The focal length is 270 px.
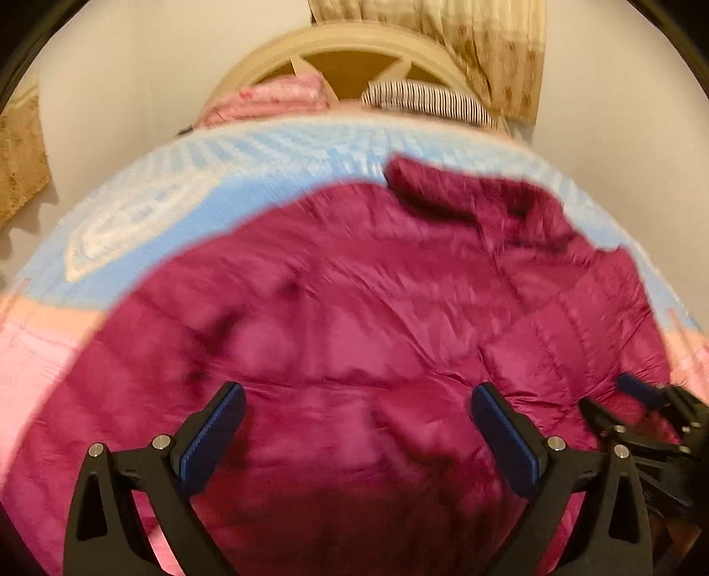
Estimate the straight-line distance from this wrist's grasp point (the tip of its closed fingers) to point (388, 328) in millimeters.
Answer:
30

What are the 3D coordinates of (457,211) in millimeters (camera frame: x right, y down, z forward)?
(87, -80, 213)

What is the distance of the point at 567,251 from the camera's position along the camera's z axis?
21.3 centimetres

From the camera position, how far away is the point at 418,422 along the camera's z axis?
0.105 metres

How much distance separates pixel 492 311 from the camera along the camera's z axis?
0.159 metres

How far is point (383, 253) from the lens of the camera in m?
0.186

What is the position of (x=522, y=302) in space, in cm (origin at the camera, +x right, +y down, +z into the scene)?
(11.9, -0.2, 17.0)

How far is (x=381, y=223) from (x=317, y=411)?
0.501 ft

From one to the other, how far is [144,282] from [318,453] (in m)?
0.170

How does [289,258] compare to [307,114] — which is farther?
[307,114]

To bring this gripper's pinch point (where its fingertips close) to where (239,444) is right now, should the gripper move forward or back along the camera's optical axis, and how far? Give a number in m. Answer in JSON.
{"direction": "back", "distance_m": 0.036}

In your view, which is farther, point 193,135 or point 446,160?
point 193,135

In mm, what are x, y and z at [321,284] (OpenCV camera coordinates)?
(-19, -11, 152)

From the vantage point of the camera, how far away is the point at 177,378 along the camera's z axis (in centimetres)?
11.4

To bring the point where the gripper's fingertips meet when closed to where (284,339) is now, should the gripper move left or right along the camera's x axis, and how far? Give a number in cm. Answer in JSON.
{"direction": "left", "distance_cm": 3.4}

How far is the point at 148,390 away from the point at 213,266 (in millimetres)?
89

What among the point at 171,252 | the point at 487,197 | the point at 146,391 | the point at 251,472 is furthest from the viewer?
the point at 487,197

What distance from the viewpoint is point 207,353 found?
0.413 feet

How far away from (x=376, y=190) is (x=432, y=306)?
0.453 feet

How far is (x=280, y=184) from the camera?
33.7 cm

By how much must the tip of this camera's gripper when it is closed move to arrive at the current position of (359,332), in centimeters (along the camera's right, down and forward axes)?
(0.2, -2.2, 0.1)

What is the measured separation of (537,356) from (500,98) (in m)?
1.610

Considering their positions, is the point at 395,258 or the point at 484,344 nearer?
the point at 484,344

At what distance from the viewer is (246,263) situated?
16.3 cm

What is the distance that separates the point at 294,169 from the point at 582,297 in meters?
0.408

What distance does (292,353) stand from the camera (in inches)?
4.77

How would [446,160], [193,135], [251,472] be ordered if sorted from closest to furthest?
[251,472] < [446,160] < [193,135]
